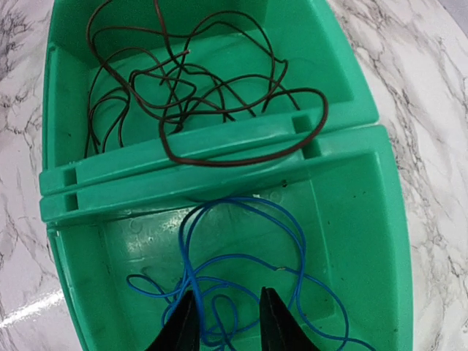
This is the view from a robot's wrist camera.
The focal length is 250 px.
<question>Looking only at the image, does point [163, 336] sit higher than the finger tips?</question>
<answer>no</answer>
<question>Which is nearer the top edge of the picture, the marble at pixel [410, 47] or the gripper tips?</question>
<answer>the marble at pixel [410, 47]</answer>
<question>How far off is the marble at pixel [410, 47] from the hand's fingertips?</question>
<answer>26.4 cm</answer>
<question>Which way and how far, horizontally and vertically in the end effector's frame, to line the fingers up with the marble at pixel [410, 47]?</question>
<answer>right: 17.8 cm, up: 12.0 cm</answer>
